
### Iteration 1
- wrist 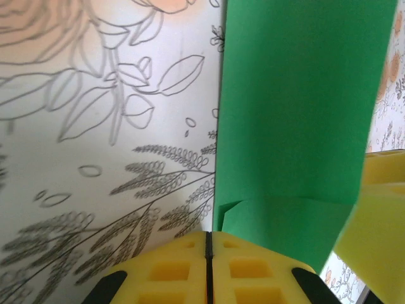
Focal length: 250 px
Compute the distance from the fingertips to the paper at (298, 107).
roughly 6.3 centimetres


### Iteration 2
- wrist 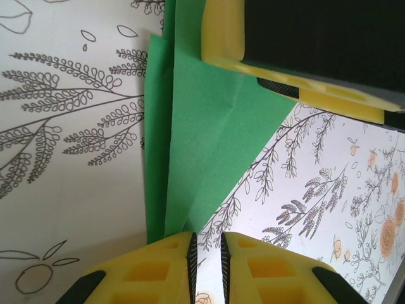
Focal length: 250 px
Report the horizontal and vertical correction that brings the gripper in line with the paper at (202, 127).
0.3 centimetres left, 3.8 centimetres up


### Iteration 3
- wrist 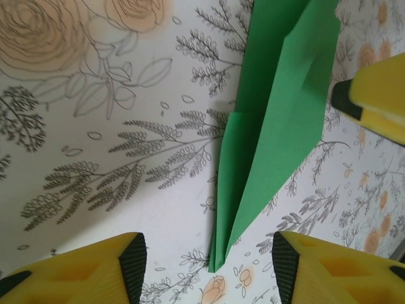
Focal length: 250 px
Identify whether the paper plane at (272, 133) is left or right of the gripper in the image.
right


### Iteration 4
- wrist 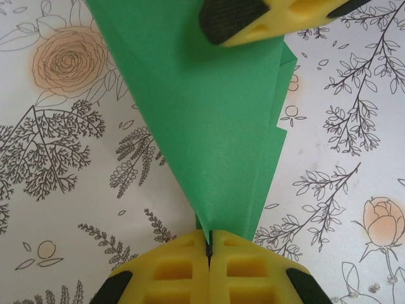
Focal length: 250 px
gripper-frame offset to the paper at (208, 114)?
0.0 centimetres left, 4.2 centimetres up, 2.8 centimetres forward

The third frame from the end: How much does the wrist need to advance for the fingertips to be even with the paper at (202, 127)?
roughly 2.2 centimetres

